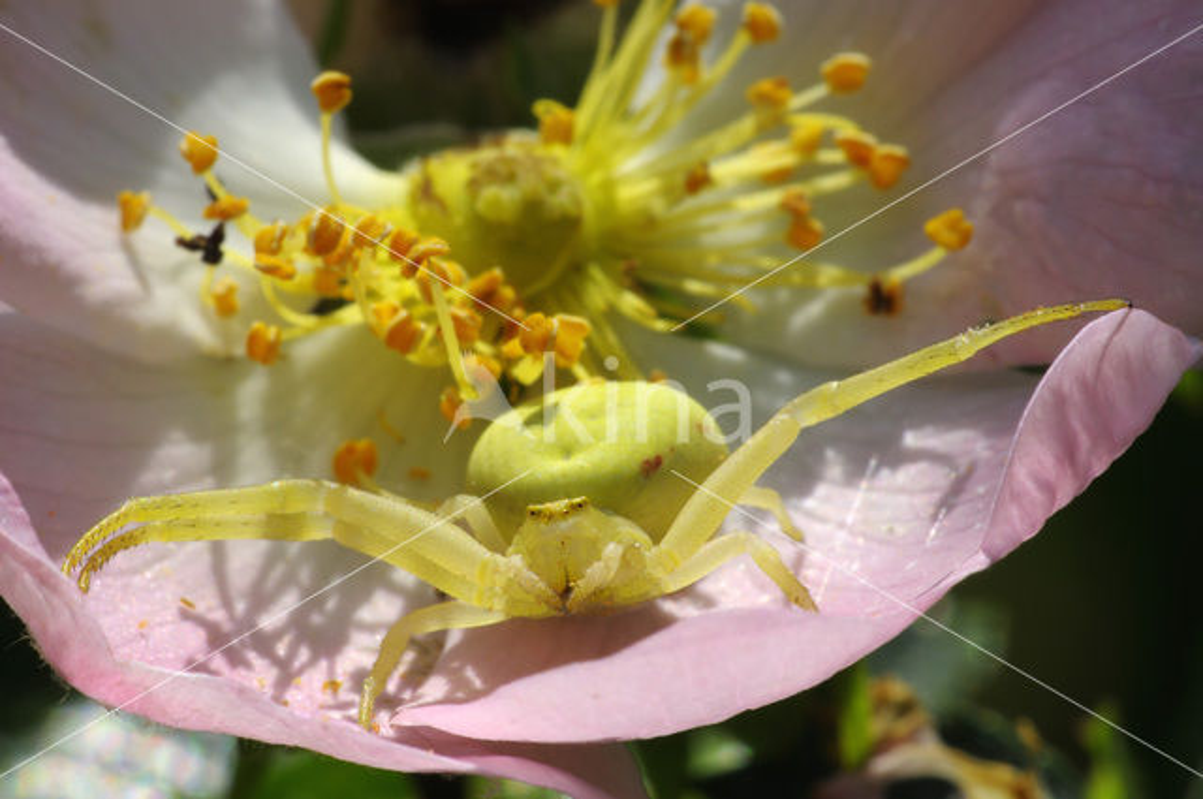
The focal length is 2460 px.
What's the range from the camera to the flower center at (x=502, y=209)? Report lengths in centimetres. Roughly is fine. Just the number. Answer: 6
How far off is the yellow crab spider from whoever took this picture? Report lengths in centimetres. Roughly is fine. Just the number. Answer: 6
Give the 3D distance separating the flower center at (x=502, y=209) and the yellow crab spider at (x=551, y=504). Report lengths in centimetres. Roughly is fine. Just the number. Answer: 1
